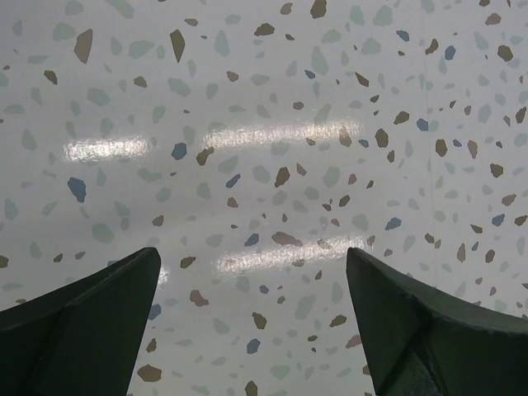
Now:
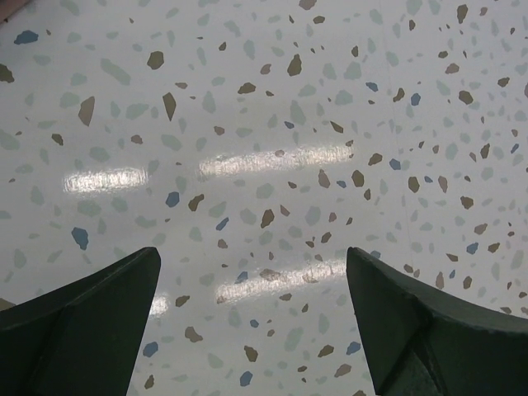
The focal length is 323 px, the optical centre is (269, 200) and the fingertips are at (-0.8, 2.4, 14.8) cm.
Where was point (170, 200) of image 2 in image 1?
[176, 152]
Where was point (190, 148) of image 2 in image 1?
[200, 95]
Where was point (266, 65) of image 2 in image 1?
[287, 4]
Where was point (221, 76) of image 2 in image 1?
[236, 13]
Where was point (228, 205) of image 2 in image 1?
[240, 161]
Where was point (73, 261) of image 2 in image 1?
[69, 214]
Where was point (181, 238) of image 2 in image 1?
[188, 194]
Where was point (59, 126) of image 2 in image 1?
[52, 62]
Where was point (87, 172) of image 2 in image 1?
[84, 117]
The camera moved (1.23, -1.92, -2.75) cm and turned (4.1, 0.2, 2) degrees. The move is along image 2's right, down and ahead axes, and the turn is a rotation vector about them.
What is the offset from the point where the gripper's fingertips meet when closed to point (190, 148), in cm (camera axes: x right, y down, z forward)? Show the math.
Match in image 1: (200, 95)
Lens distortion: small
Corrected for the turn = (200, 95) rotated by (-4.1, -0.2, -2) degrees = (197, 122)
Disparity in y = 122 − 148 = -26 px
Pixels from centre = 122 − 200 = -78 px
Depth = (focal length × move down − pixels from centre × move ahead) / disparity = (323 × (-1.92) − (-78) × (-2.75)) / (-26) = (-620.16 − 214.5) / (-26) = -834.66 / (-26) = 32.1 cm
Right of the camera = (x − centre x) × depth / focal length = (190 − 269) × 32.1 / 323 = -7.9 cm
Down from the camera = (y − centre y) × depth / focal length = (148 − 200) × 32.1 / 323 = -5.2 cm
From the fingertips = (right, down, depth) − fingertips = (-7.9, -5.2, 32.1) − (-0.8, 2.4, 14.8) = (-7.1, -7.6, 17.3) cm
Would the fingertips close on that exact spot? no
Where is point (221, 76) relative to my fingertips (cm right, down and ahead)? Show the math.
Match in image 1: (236, 13)
Lens distortion: small
Corrected for the turn = (236, 13) rotated by (-4.1, -0.2, -2) degrees = (230, 44)
Disparity in y = 44 − 76 = -32 px
Pixels from centre = 44 − 200 = -156 px
Depth = (focal length × move down − pixels from centre × move ahead) / disparity = (323 × (-1.92) − (-156) × (-2.75)) / (-32) = (-620.16 − 429) / (-32) = -1049.16 / (-32) = 32.8 cm
Right of the camera = (x − centre x) × depth / focal length = (221 − 269) × 32.8 / 323 = -4.9 cm
Down from the camera = (y − centre y) × depth / focal length = (76 − 200) × 32.8 / 323 = -12.6 cm
From the fingertips = (right, down, depth) − fingertips = (-4.9, -12.6, 32.8) − (-0.8, 2.4, 14.8) = (-4.1, -15.0, 18.0) cm
Would the fingertips close on that exact spot? no
